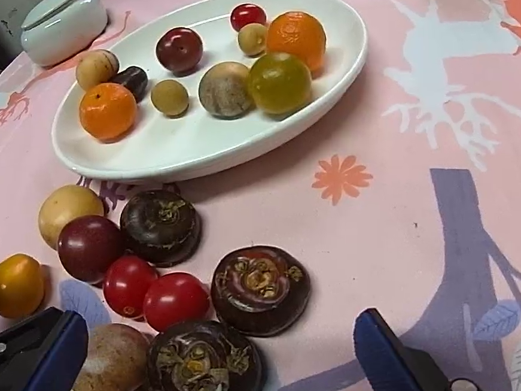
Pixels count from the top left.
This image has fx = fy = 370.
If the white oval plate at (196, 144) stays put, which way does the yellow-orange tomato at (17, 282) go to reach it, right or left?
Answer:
Right
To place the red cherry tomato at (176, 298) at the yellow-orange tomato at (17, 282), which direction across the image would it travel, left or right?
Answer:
Left
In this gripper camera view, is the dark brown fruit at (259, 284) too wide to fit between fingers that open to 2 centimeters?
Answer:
Yes
